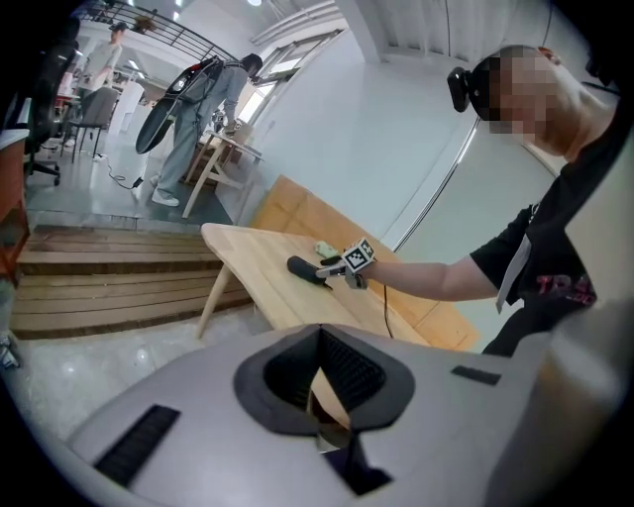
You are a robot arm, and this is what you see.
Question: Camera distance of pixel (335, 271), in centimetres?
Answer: About 47.5 centimetres

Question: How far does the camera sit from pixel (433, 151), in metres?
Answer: About 0.722 metres

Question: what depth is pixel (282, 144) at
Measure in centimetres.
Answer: About 136.9 centimetres

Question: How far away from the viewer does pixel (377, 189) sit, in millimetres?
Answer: About 926 millimetres

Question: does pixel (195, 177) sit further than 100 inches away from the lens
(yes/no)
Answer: No

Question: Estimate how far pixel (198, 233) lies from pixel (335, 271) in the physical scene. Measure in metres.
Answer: About 1.235 metres

